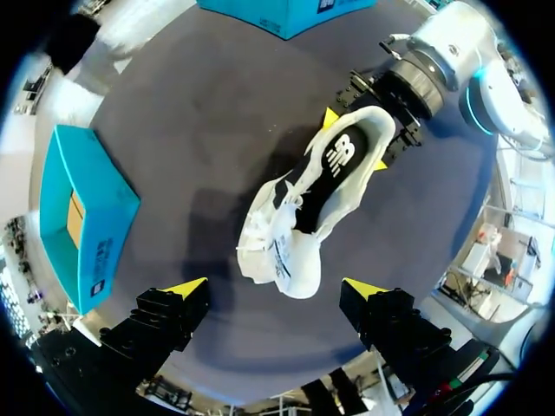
Query: I want to know how far the surface at (218, 181) is from the camera. Give it in centimeters. No need to be exact.
Result: 28
Query: I want to know how far the surface at (264, 103) is from the camera. Give it in centimeters. No need to be exact.
Result: 26
Query: I want to know how far the surface at (284, 232) is from the camera. Give it in centimeters. No need to be exact.
Result: 18
Query: I want to know how far the surface at (329, 78) is from the camera. Give it in centimeters. No need to be exact.
Result: 25
Query: I want to know how far the surface at (351, 97) is from the camera. Give it in centimeters. No need to be exact.
Result: 19
Query: I want to know how far the surface at (400, 221) is from the camera. Give it in centimeters. No need to be exact.
Result: 29
